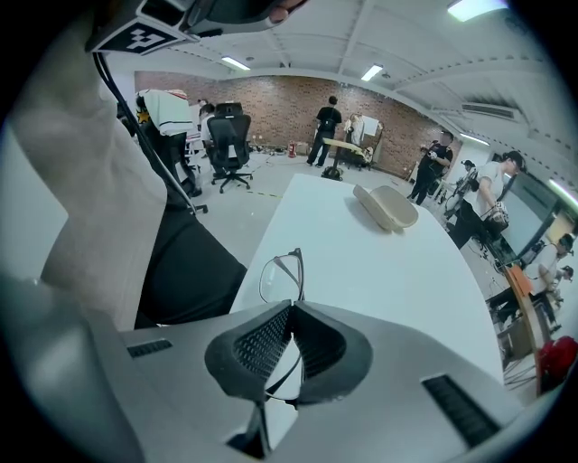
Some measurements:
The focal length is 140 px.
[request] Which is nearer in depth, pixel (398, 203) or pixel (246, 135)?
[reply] pixel (398, 203)
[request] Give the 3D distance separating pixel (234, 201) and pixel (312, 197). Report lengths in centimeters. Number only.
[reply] 156
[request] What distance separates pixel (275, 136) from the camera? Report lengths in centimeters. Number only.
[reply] 393
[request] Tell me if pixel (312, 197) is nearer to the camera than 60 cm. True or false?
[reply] True.
